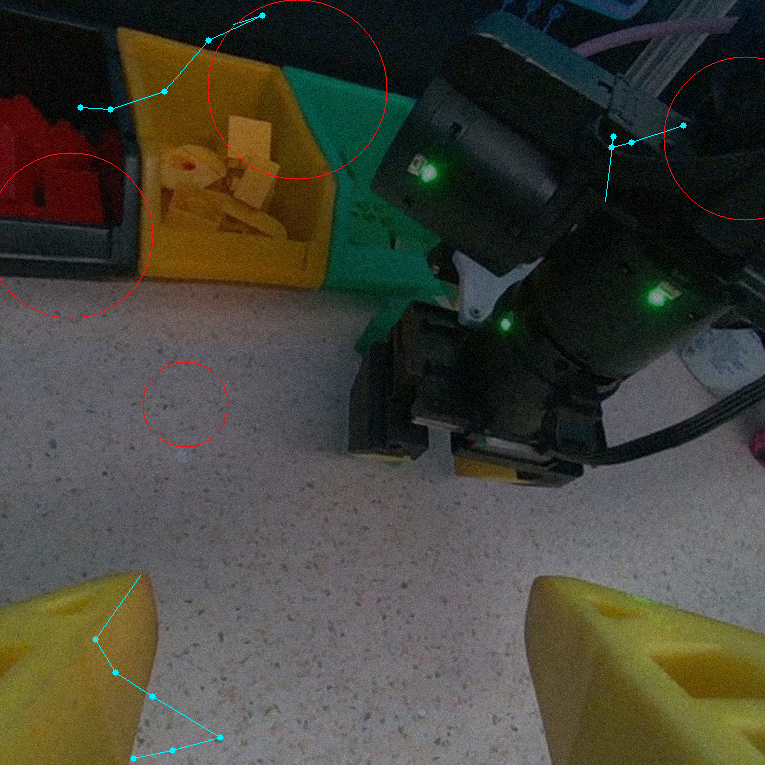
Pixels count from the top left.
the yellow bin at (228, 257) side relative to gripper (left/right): Left.
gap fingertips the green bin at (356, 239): 378 millimeters.
